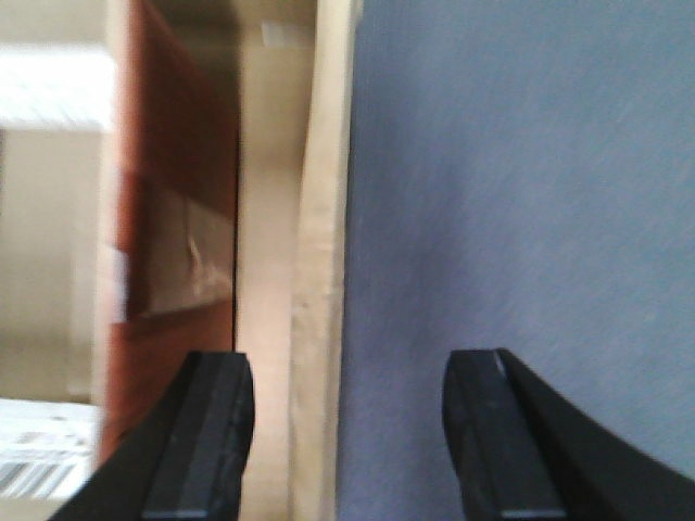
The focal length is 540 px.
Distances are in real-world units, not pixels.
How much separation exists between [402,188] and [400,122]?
3.8cm

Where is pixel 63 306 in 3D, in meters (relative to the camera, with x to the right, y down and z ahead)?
(-0.144, 0.032, 0.274)

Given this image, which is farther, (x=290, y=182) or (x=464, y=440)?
(x=290, y=182)

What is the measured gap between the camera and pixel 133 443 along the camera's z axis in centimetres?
8.4

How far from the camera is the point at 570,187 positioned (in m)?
0.299

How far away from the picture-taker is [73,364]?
0.892 feet

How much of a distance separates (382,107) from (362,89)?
1.6 cm

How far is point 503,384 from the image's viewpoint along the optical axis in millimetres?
98

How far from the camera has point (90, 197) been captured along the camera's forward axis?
0.918 ft

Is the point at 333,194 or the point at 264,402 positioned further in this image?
the point at 264,402

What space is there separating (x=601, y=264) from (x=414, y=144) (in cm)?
12.2

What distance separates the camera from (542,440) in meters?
0.082

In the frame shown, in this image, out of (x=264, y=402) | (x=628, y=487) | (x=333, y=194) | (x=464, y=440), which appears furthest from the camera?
(x=264, y=402)

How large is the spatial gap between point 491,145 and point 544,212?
0.047m

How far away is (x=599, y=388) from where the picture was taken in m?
0.291

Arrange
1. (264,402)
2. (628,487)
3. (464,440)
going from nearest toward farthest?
(628,487) < (464,440) < (264,402)

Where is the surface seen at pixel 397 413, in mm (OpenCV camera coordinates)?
(28, 93, 295)

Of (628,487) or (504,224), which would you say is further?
(504,224)

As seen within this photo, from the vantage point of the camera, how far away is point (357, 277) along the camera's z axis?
0.993 feet

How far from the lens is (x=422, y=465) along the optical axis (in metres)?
0.284

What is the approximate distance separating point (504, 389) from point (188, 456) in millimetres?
54

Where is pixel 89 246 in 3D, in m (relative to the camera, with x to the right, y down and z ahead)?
(-0.133, 0.002, 0.278)

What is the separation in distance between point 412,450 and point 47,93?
24.8cm
